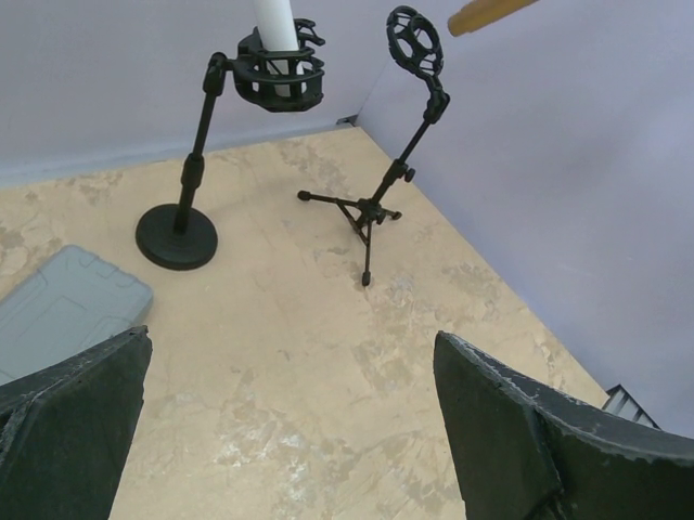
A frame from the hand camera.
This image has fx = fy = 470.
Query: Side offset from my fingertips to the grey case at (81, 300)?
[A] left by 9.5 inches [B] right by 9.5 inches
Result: A
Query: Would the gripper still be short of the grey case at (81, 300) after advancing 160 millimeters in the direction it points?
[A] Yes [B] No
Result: A
